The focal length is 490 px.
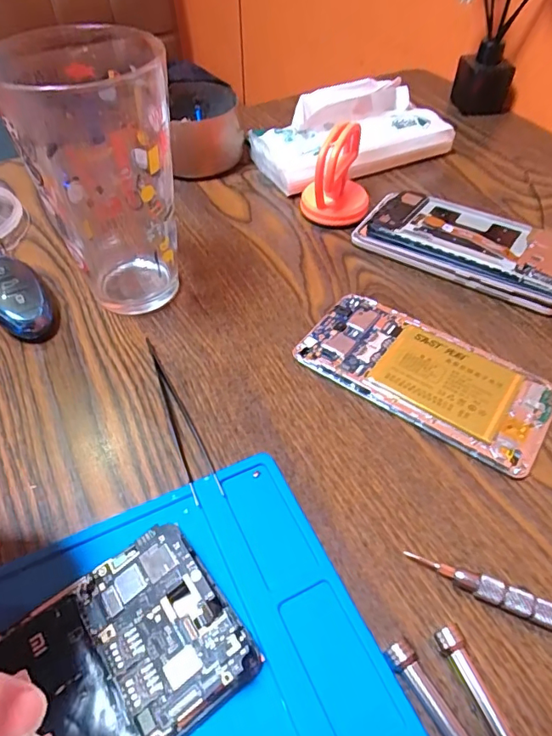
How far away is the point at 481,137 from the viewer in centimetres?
48.4

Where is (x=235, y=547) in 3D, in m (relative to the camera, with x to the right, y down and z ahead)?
(-0.019, 0.083, 0.227)

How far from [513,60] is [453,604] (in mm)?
529

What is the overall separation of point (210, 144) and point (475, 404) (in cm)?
31.8

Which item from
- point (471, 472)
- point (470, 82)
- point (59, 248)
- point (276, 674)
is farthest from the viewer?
point (470, 82)

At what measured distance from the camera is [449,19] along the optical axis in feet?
4.920

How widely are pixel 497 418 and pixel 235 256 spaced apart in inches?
8.42

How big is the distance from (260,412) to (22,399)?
138 mm

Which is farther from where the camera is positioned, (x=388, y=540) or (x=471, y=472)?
(x=471, y=472)

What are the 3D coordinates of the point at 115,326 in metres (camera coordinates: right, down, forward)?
(-0.104, -0.027, 0.320)

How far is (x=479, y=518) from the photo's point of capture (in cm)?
23.7

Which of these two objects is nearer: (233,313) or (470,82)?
(233,313)

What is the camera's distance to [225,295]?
1.123 ft

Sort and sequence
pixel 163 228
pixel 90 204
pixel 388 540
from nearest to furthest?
pixel 388 540
pixel 163 228
pixel 90 204

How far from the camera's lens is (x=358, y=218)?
38.3cm

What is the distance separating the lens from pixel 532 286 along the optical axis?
1.045 ft

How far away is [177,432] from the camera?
270mm

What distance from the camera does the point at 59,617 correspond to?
0.668 feet

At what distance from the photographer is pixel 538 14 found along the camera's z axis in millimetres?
462

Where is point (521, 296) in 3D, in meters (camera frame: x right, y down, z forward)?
(0.161, -0.047, 0.322)

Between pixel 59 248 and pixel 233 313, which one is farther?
pixel 59 248

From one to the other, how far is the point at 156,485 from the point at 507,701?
0.175m

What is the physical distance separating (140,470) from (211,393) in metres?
0.059
